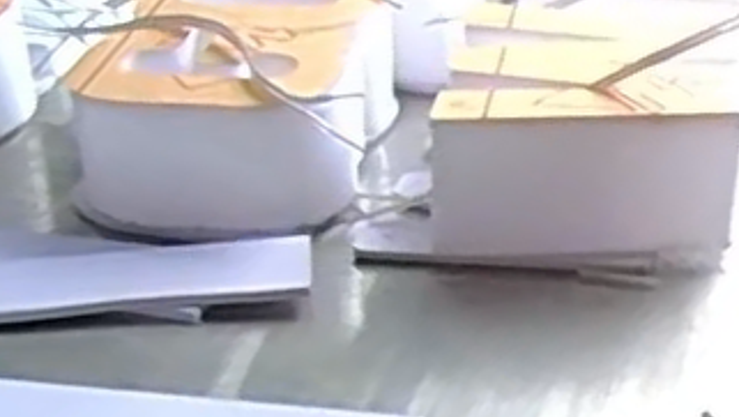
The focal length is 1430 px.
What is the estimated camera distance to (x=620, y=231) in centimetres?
39.9

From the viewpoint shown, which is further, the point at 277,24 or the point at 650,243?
the point at 277,24

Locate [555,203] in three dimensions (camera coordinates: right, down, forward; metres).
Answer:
(0.050, -0.001, 0.393)

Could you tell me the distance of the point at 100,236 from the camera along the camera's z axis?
414 millimetres

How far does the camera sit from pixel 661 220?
1.305 feet

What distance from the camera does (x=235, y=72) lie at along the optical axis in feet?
1.383

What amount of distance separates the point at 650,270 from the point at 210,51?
14.7 cm

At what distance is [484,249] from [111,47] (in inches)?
5.23

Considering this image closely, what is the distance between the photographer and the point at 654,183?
393 mm

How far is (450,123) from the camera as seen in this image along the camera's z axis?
15.08 inches

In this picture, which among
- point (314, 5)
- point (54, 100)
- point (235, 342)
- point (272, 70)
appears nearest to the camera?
point (235, 342)

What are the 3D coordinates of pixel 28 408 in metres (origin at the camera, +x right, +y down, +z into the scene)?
(-0.091, 0.053, 0.377)

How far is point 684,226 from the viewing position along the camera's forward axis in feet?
1.310

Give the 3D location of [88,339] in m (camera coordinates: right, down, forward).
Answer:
(-0.076, 0.035, 0.382)

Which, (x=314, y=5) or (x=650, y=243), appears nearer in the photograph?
(x=650, y=243)

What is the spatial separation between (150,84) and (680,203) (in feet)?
0.507

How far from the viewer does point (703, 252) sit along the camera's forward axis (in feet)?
1.324

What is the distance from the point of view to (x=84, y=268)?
0.396 meters

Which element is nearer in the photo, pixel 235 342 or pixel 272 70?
pixel 235 342

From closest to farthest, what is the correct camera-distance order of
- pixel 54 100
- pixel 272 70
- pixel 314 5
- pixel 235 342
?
pixel 235 342
pixel 272 70
pixel 314 5
pixel 54 100

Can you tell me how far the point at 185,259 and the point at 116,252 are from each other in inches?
0.80
